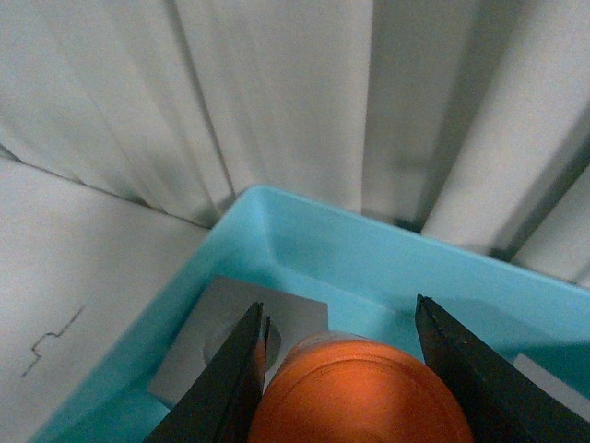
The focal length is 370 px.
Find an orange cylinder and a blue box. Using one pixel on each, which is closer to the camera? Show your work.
Orange cylinder: pixel (343, 388), depth ≈ 7.0 cm
Blue box: pixel (281, 240), depth ≈ 34.4 cm
Compare the depths: 7.0 < 34.4
Closer to the camera: orange cylinder
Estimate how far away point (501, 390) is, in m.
0.065
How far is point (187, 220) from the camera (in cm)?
40.9
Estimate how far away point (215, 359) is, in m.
0.076
